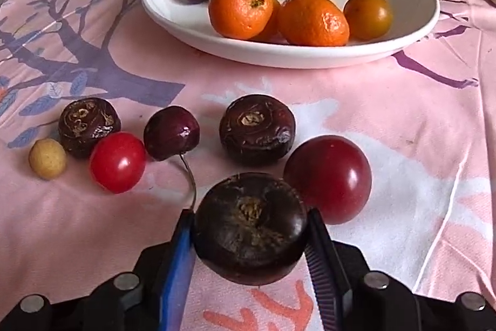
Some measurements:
Prompt: To slide the plum horizontally in the image until it touches the red tomato at column 117, row 162, which way does the plum move, right or left?
Response: Left

Prompt: After a horizontal flip of the image, would the cherry at column 171, row 133 sit on the right side of the plum?
Response: Yes

Prompt: In image pixels, stepping by dx = x of the cherry at column 171, row 133 minus x of the longan moves you which way, left or right?
Response: Right

